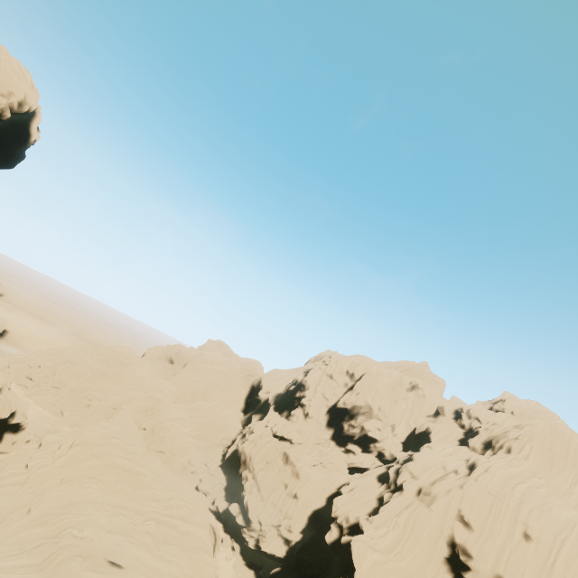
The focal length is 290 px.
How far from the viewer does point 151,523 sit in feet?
108

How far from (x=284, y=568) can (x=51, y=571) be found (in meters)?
32.0

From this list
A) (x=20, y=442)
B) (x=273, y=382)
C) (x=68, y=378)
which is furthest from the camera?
(x=273, y=382)

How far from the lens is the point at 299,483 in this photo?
49.3 m

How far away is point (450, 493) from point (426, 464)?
7447mm

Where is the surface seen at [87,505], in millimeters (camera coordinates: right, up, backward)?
(-21040, -22547, -30125)

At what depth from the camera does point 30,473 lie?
110ft

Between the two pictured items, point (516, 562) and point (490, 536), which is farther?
point (490, 536)

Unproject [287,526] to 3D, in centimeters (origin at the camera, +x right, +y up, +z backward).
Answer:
(-22, -3803, -4619)

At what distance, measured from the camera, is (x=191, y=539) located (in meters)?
35.3

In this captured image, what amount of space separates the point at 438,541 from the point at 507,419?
3108 cm

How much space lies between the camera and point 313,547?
139 feet

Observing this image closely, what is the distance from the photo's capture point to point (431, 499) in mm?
36812

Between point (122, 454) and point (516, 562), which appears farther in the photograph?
point (122, 454)

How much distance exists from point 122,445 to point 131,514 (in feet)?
27.4

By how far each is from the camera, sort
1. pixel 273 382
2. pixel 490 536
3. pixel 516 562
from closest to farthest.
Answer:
pixel 516 562 < pixel 490 536 < pixel 273 382

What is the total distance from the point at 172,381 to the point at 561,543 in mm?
76563

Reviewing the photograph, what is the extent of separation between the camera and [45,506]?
28.8 m

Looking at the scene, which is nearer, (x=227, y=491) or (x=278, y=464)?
(x=278, y=464)

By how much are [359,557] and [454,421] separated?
37542 millimetres

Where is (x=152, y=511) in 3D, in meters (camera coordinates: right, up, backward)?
(-16.19, -26.34, -34.19)

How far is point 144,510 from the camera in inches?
1334

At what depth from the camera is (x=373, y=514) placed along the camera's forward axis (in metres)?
39.0
